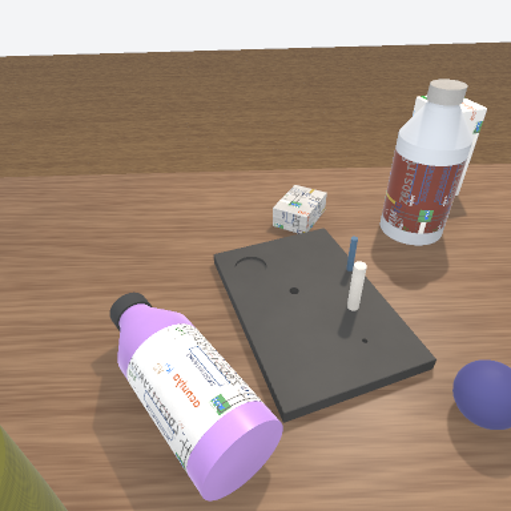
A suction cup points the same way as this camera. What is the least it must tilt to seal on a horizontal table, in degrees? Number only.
51
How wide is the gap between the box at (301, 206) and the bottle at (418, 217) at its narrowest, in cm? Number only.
6
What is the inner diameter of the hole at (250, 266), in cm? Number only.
3
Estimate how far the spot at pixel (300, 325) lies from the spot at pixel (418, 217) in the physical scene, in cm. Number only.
17
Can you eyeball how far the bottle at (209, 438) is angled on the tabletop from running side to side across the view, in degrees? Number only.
51
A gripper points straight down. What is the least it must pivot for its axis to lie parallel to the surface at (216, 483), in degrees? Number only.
0
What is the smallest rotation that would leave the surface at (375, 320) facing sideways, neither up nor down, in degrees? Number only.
90
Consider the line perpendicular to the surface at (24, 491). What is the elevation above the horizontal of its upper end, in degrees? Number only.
0
